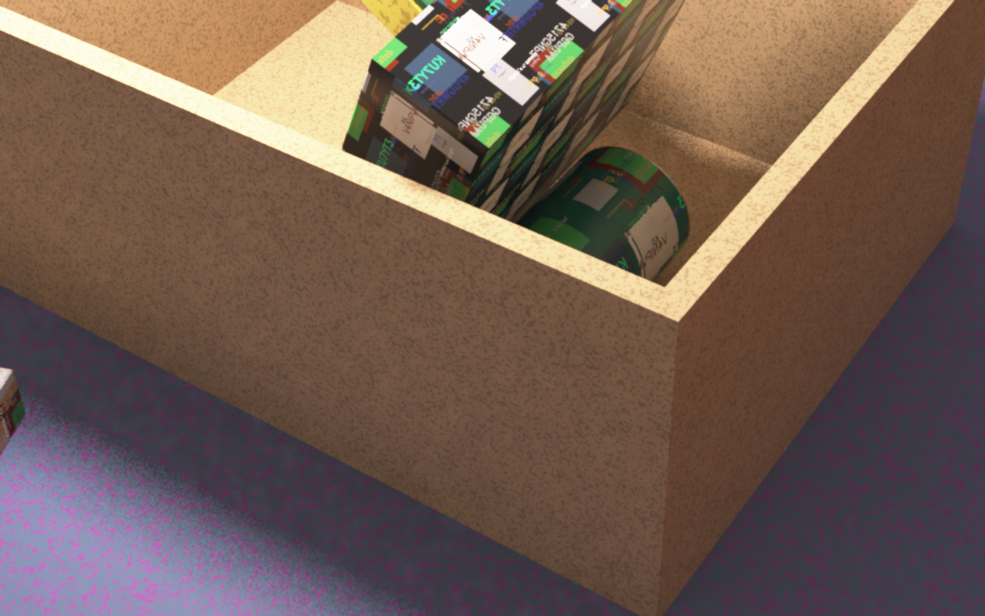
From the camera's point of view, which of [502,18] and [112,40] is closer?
[502,18]

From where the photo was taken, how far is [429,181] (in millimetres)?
675

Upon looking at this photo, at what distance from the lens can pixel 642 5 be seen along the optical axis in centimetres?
72.6

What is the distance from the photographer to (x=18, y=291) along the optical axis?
86.6 centimetres

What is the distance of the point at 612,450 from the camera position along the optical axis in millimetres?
663

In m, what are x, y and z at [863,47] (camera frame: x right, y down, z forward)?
(0.179, -0.126, 0.847)

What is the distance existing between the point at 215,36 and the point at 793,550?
0.435 m

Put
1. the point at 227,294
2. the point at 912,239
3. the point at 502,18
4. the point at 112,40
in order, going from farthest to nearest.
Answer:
1. the point at 112,40
2. the point at 912,239
3. the point at 227,294
4. the point at 502,18

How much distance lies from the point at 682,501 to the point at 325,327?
0.537ft

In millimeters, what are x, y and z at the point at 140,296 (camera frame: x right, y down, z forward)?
(-160, -5, 799)

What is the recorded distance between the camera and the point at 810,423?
0.794 metres

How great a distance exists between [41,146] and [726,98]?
353 millimetres

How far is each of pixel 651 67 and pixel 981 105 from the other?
18.7 cm

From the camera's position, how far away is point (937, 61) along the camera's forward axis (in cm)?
75.2

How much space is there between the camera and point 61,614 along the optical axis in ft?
2.377

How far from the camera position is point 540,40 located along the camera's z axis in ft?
2.208

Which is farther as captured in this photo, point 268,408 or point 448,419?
point 268,408
